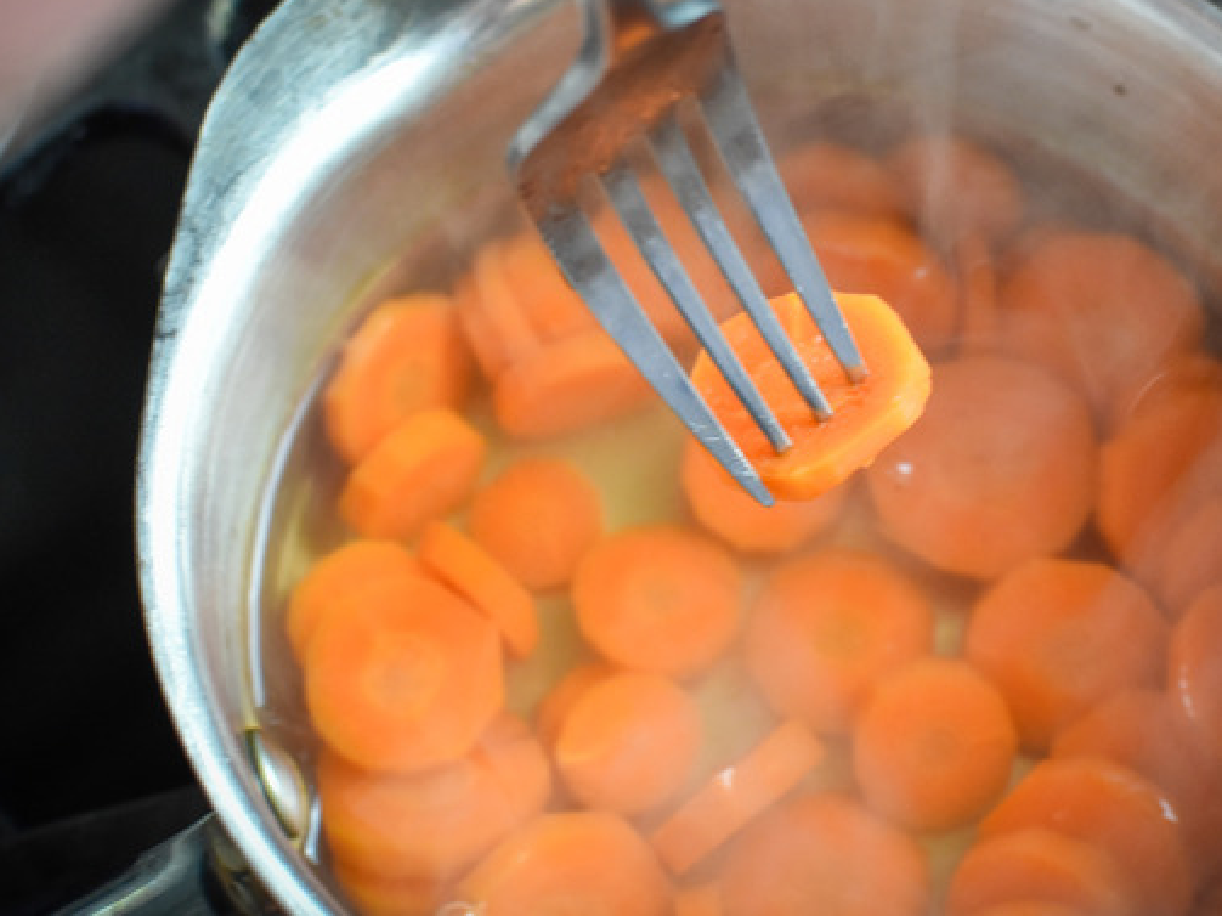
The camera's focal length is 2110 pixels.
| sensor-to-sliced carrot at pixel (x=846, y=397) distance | 23.3 cm. |
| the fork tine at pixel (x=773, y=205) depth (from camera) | 21.5 cm. |
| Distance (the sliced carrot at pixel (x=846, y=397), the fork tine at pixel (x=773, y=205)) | 2.8 cm. |
